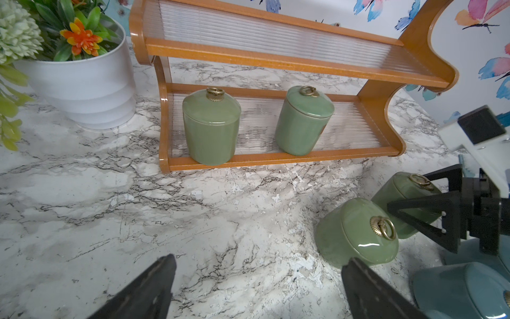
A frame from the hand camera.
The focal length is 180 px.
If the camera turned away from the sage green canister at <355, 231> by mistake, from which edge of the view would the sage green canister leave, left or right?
Right
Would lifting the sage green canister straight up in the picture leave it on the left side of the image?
No
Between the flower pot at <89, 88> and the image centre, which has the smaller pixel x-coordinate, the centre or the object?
The object
